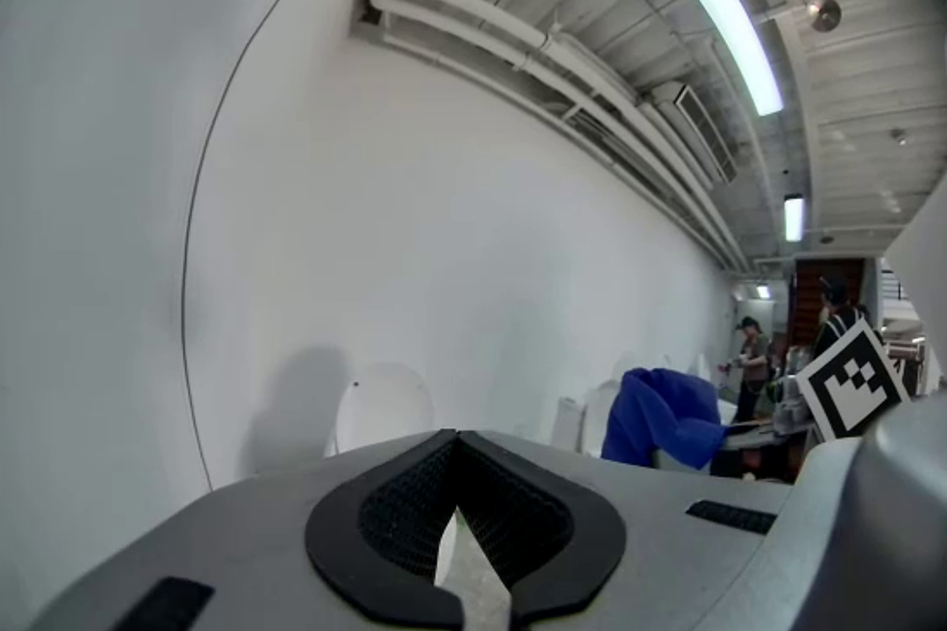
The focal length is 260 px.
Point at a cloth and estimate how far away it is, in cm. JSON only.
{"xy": [660, 419], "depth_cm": 13.9}
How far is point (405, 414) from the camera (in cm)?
99.5
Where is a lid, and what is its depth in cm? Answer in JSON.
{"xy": [384, 408], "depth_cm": 96.4}
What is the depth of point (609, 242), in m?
1.878
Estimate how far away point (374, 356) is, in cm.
123.5
